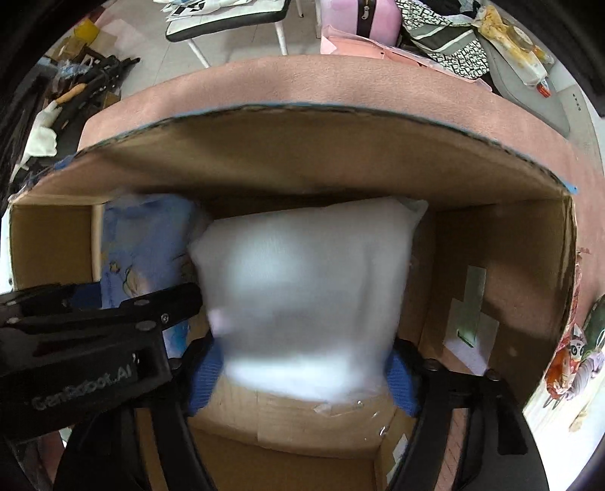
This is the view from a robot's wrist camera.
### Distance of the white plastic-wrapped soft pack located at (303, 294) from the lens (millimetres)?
93

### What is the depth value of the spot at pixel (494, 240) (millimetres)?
75

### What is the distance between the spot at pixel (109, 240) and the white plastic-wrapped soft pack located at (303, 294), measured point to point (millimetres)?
130

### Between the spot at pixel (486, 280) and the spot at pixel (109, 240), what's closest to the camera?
spot at pixel (486, 280)

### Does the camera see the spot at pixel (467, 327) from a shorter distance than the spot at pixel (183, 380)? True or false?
false

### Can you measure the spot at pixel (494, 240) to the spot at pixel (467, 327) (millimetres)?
45

